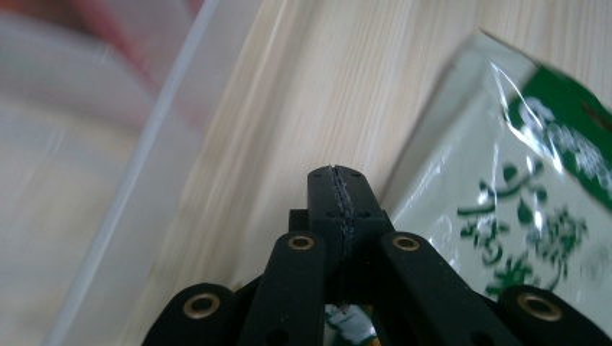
What's the z-distance of the container wall at (x=145, y=179) from the camera in millimetres? -> 97 millimeters
Judge whether the packet at (x=520, y=179) lies more than 200 millimeters away from the camera. -> no
Depth comparison between the spot at pixel (x=354, y=186) and the spot at pixel (x=550, y=216): which is farther? -> the spot at pixel (x=550, y=216)
Depth estimate for the spot at pixel (x=84, y=104), please. In millimetres, please. -> 137 millimeters
What's the depth to the spot at pixel (x=54, y=78) in millimetres? -> 141 millimeters
